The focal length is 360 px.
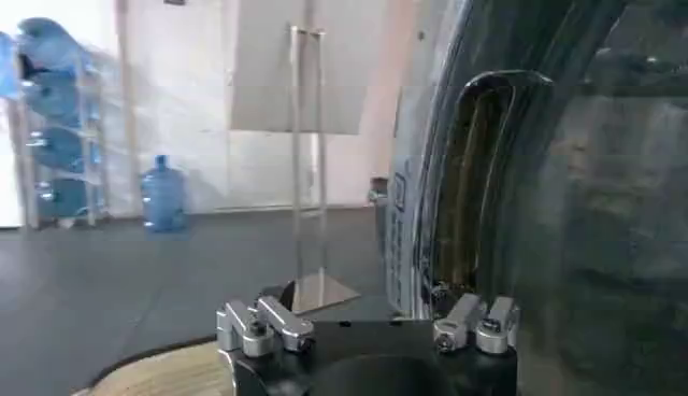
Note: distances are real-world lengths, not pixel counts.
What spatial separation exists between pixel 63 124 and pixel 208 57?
1398 millimetres

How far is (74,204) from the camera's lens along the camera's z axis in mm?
2872

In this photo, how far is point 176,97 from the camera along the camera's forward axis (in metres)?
3.468

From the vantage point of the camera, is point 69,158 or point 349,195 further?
point 349,195

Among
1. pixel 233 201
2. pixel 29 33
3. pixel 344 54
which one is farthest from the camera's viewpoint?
pixel 233 201

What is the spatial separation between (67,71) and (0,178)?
96.4 cm

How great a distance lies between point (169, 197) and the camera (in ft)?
9.321

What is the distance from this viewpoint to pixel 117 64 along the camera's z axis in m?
3.252

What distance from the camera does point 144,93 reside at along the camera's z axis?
3.368 m

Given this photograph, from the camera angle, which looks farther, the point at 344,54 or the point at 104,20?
the point at 104,20

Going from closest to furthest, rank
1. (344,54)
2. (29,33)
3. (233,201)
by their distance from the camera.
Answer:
(344,54)
(29,33)
(233,201)

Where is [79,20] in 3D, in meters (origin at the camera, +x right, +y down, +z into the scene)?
(-2.369, -1.615, 3.098)

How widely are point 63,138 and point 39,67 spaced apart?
0.528 metres

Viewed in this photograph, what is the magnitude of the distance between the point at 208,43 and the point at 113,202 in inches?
70.54

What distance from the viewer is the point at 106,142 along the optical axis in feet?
10.800

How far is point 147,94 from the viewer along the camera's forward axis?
3377mm

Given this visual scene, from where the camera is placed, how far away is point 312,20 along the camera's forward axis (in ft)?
4.641

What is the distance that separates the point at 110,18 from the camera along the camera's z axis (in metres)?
3.181

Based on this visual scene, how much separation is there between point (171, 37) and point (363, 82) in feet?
8.713

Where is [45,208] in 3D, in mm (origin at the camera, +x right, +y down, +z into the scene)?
(-2410, 25, 2802)

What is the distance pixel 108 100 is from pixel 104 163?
0.575 m

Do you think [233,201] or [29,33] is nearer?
[29,33]

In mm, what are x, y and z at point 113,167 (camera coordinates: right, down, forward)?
(-2218, -355, 3333)
